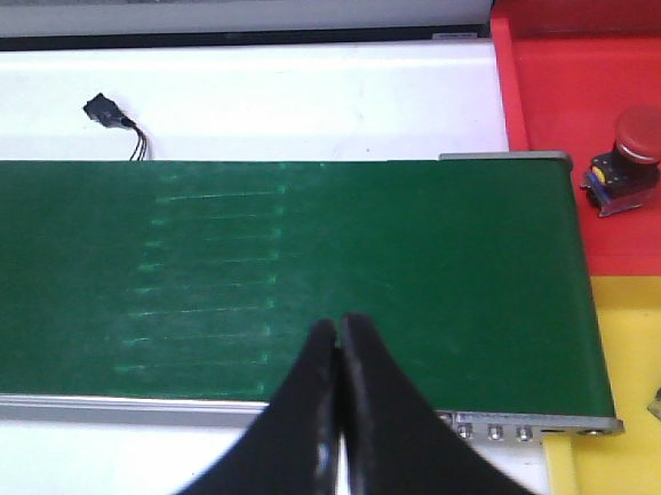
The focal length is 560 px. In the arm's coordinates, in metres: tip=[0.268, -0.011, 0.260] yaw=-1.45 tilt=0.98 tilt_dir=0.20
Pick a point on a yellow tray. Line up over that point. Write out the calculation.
Yellow tray: pixel (652, 314)
Spot straight below the gripper: (388, 491)
Gap right in the image ~ 0.165 m
Gap up in the image ~ 0.099 m
Image right, in the arm's axes = (cos(yaw), sin(yaw)) = (cos(-1.45), sin(-1.45)) = (0.121, -0.993)
Image up, in the arm's axes = (-sin(yaw), cos(yaw)) = (0.993, 0.121)
Move = gap right * image right + gap up * image up = 0.165 * (0.121, -0.993) + 0.099 * (0.993, 0.121) = (0.118, -0.152) m
Target = tip + move = (0.268, -0.011) + (0.118, -0.152) = (0.386, -0.163) m
Length of the move = sqrt(0.118**2 + (-0.152)**2) = 0.192 m
Lined up before moving (within 0.02 m)? 0.192 >= 0.02, so no
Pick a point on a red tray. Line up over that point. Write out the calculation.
Red tray: pixel (586, 57)
Spot straight below the gripper: (388, 491)
Gap right in the image ~ 0.179 m
Gap up in the image ~ 0.315 m
Image right, in the arm's axes = (cos(yaw), sin(yaw)) = (cos(-1.45), sin(-1.45)) = (0.121, -0.993)
Image up, in the arm's axes = (-sin(yaw), cos(yaw)) = (0.993, 0.121)
Move = gap right * image right + gap up * image up = 0.179 * (0.121, -0.993) + 0.315 * (0.993, 0.121) = (0.334, -0.140) m
Target = tip + move = (0.268, -0.011) + (0.334, -0.140) = (0.602, -0.151) m
Length of the move = sqrt(0.334**2 + (-0.140)**2) = 0.362 m
Lined up before moving (within 0.02 m)? 0.362 >= 0.02, so no
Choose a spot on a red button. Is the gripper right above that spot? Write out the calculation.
Red button: pixel (650, 134)
Spot straight below the gripper: (388, 491)
Gap right in the image ~ 0.166 m
Gap up in the image ~ 0.177 m
Image right, in the arm's axes = (cos(yaw), sin(yaw)) = (cos(-1.45), sin(-1.45)) = (0.121, -0.993)
Image up, in the arm's axes = (-sin(yaw), cos(yaw)) = (0.993, 0.121)
Move = gap right * image right + gap up * image up = 0.166 * (0.121, -0.993) + 0.177 * (0.993, 0.121) = (0.196, -0.143) m
Target = tip + move = (0.268, -0.011) + (0.196, -0.143) = (0.464, -0.154) m
Length of the move = sqrt(0.196**2 + (-0.143)**2) = 0.243 m
Lined up (within 0.02 m)? 0.243 >= 0.02, so no
